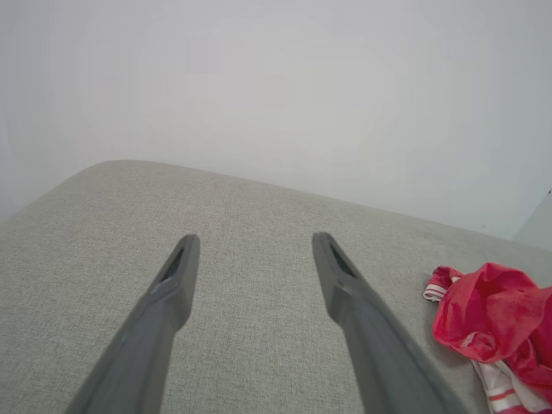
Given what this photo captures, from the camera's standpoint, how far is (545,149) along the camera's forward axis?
67.4cm

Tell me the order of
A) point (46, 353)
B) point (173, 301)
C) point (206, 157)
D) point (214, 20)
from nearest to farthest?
1. point (173, 301)
2. point (46, 353)
3. point (214, 20)
4. point (206, 157)

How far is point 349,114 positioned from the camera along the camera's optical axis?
61.9 centimetres

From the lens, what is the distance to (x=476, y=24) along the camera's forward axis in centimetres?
52.4

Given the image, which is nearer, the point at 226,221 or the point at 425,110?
the point at 226,221

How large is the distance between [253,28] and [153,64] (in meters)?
0.221

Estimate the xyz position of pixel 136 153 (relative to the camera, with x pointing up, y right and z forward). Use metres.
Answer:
(0.129, -0.336, 0.656)

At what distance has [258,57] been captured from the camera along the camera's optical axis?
54.8 centimetres

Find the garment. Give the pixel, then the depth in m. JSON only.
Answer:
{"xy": [518, 328], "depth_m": 0.230}

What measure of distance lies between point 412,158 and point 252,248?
51.8 cm

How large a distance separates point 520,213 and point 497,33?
0.473 metres

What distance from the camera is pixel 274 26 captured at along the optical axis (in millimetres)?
513

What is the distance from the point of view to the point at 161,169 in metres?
0.482

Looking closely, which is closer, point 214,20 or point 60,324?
point 60,324

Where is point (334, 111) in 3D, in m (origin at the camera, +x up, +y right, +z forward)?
(0.208, 0.127, 0.615)

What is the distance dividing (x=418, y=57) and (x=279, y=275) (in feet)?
1.720

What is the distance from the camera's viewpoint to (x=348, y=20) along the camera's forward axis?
510 millimetres

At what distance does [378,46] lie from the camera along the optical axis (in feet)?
1.769
